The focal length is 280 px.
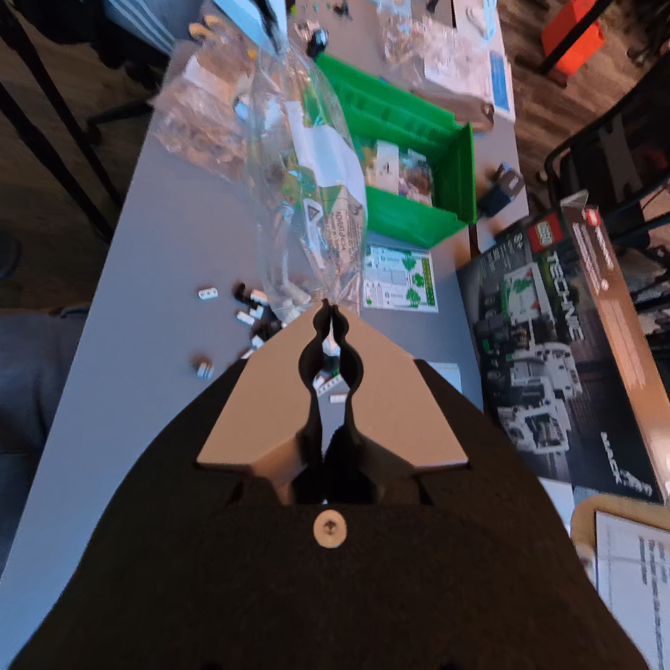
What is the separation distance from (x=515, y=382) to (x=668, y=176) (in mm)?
1251

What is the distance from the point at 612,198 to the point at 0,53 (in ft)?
8.213

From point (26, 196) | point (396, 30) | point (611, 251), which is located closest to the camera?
point (611, 251)

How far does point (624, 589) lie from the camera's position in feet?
0.952

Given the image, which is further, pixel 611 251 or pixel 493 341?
pixel 493 341

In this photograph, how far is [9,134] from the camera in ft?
3.340

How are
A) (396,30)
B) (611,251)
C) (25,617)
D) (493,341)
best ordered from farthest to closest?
(396,30)
(493,341)
(611,251)
(25,617)

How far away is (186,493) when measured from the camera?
58 mm

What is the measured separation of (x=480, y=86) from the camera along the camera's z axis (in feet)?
2.433

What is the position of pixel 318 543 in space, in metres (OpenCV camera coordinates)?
(-0.003, 0.036, 0.048)

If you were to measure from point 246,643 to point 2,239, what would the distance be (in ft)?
1.854

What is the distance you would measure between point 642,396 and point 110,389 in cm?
60.1

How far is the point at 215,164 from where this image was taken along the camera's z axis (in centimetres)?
42.9

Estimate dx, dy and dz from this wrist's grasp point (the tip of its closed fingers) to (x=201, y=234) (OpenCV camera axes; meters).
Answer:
(-0.190, -0.129, 0.249)

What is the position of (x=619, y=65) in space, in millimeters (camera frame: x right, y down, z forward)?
(3060, -2895, 3023)

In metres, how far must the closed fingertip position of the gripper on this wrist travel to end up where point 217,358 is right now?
0.268

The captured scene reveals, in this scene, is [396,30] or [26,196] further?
[26,196]

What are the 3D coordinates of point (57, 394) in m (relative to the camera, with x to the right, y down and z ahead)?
(-0.426, 0.091, 0.431)

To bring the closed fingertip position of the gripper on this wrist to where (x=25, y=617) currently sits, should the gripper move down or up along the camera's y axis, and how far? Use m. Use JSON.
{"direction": "down", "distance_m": 0.275}

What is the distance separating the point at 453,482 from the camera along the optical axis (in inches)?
2.38

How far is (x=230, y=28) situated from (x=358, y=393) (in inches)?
29.86

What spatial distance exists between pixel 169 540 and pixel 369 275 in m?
0.454

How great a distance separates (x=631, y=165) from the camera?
1126 millimetres

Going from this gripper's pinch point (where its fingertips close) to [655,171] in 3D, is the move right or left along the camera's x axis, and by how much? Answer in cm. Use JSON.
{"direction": "right", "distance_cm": 118.8}

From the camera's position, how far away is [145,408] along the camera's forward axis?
329 mm

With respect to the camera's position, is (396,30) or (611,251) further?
(396,30)

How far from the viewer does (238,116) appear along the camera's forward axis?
1.452 ft
